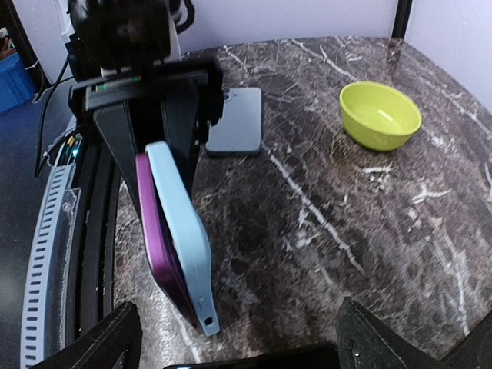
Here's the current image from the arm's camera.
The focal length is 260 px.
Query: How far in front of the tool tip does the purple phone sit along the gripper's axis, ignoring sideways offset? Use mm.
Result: 11 mm
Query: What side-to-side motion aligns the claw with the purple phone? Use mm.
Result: 29 mm left
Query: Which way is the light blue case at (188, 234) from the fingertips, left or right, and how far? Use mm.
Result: 20 mm left
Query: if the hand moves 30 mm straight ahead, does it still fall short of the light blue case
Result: no
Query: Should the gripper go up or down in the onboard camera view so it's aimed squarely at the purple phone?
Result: up
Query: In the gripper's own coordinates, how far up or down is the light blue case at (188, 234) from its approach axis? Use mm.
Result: 28 mm up
